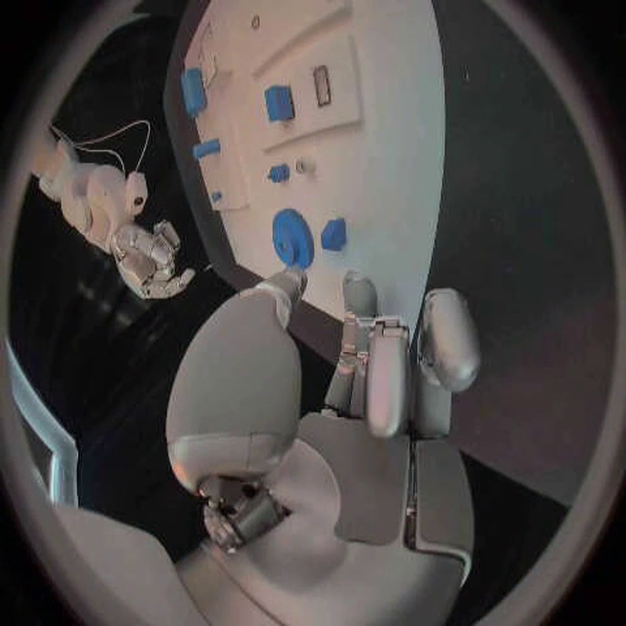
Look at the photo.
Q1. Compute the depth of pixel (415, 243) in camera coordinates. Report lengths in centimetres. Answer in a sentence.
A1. The camera is separated from pixel (415, 243) by 11.1 centimetres.

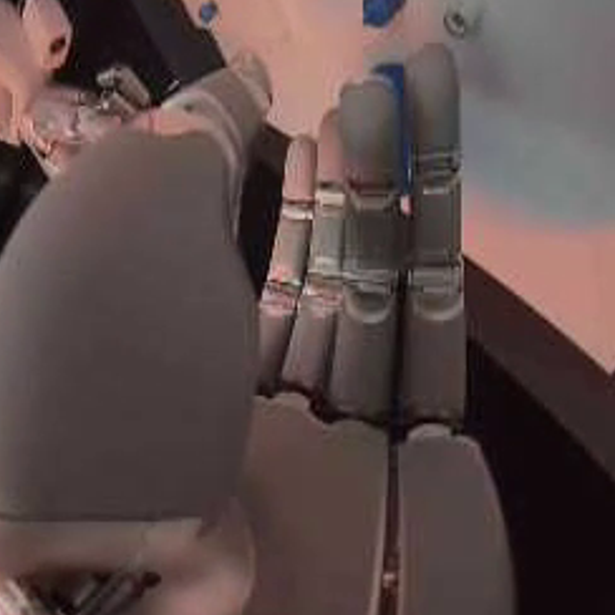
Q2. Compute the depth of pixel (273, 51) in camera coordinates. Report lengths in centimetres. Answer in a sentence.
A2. The camera is separated from pixel (273, 51) by 25.0 centimetres.

